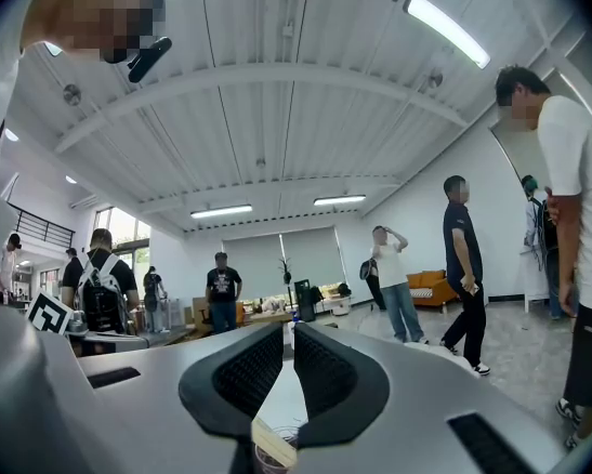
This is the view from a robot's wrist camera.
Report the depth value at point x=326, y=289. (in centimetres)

About 444.4 centimetres

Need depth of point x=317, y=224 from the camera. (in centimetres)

About 476.6 centimetres

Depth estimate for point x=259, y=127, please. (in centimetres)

About 169.7 centimetres

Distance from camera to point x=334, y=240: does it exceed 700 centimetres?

No

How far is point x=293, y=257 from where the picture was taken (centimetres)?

About 456.5 centimetres

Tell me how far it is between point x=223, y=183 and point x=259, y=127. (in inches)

About 49.5 inches

